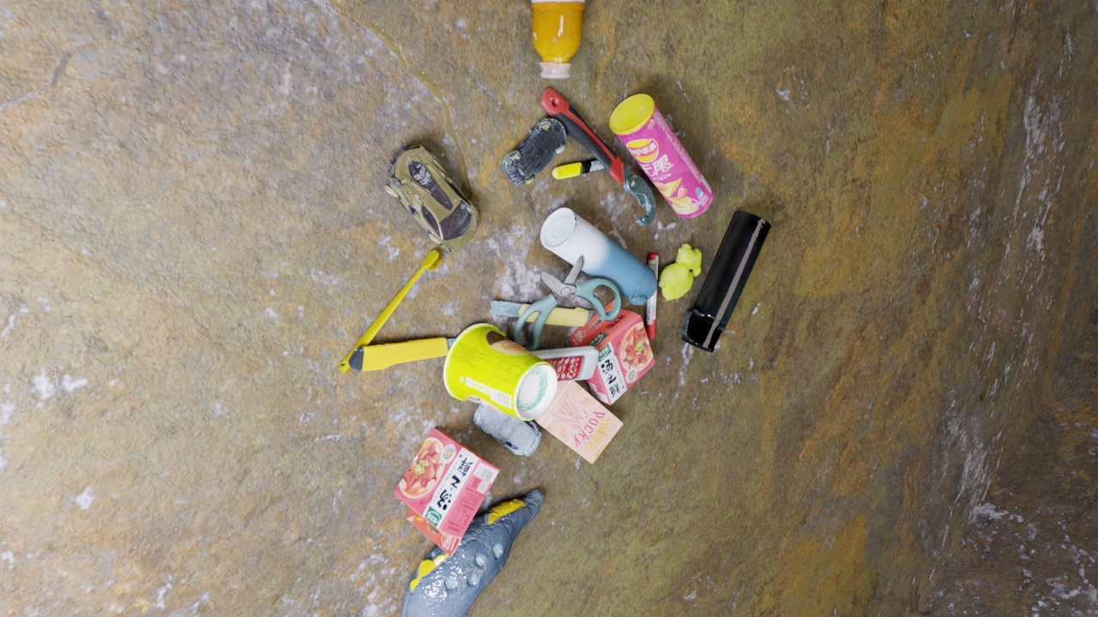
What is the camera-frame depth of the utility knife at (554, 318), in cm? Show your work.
Edges: (491, 310), (589, 318)
Actual span across the view ~ 14.3 cm
Apparent span = sqrt((589 - 491)**2 + (318 - 310)**2) = 98 px
Focal length ~ 790 px
Distance = focal length * actual span / apparent span = 790 * 14.3 / 98 = 115.3 cm
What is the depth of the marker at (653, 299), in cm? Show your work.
Edges: (652, 252), (651, 340)
Actual span across the view ~ 14.3 cm
Apparent span = sqrt((652 - 651)**2 + (340 - 252)**2) = 88 px
Distance = focal length * actual span / apparent span = 790 * 14.3 / 88 = 128.4 cm
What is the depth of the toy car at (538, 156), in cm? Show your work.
Edges: (508, 178), (562, 124)
Actual span across the view ~ 10.1 cm
Apparent span = sqrt((562 - 508)**2 + (178 - 124)**2) = 76 px
Distance = focal length * actual span / apparent span = 790 * 10.1 / 76 = 105.0 cm
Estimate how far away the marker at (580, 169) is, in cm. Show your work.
Edges: (551, 175), (601, 163)
Actual span across the view ~ 7.3 cm
Apparent span = sqrt((601 - 551)**2 + (175 - 163)**2) = 51 px
Distance = focal length * actual span / apparent span = 790 * 7.3 / 51 = 113.1 cm
